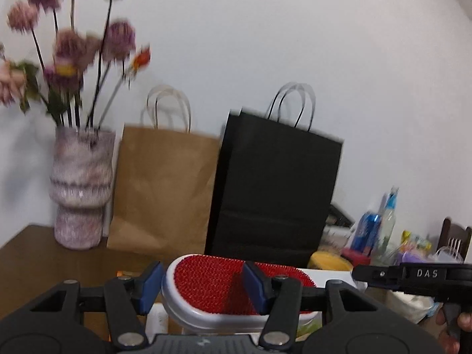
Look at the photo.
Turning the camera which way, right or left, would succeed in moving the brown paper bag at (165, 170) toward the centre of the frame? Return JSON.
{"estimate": "left"}
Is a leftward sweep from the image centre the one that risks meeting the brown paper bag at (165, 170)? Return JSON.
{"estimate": "yes"}
